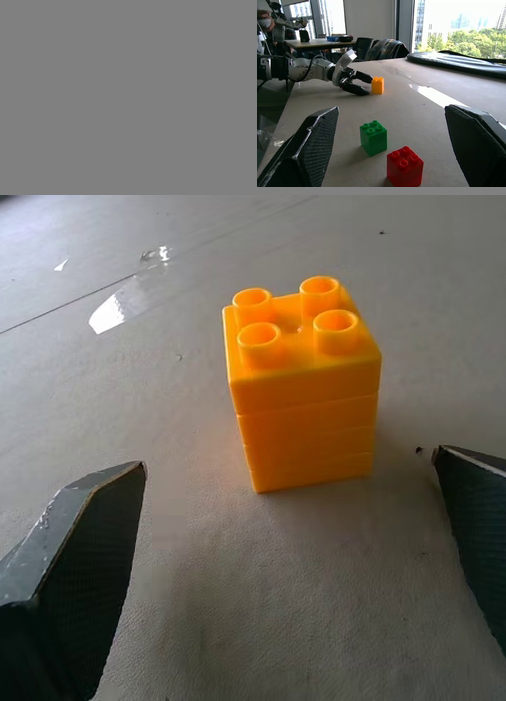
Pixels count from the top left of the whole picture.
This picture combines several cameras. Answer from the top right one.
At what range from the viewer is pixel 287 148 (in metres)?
0.061

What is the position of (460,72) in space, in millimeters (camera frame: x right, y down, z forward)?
(322, -80, 601)

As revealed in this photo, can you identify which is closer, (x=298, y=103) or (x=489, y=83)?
(x=298, y=103)

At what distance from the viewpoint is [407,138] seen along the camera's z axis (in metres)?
0.256

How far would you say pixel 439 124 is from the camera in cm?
28.7

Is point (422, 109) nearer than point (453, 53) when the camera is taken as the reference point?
Yes

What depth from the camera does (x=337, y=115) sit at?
0.102 metres

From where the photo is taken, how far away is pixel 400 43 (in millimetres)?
931

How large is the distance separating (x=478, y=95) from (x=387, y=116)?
0.839 ft

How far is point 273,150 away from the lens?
0.779 ft

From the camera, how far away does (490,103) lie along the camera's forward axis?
0.352 metres

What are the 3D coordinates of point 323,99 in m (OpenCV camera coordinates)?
(-0.145, 0.016, 0.406)

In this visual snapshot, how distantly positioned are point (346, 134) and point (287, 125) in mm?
128

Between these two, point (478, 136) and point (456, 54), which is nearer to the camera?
point (478, 136)

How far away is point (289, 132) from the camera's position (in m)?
0.281

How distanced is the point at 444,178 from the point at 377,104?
0.219 meters

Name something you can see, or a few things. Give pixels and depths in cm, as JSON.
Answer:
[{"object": "green cube", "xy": [372, 138], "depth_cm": 21.5}]
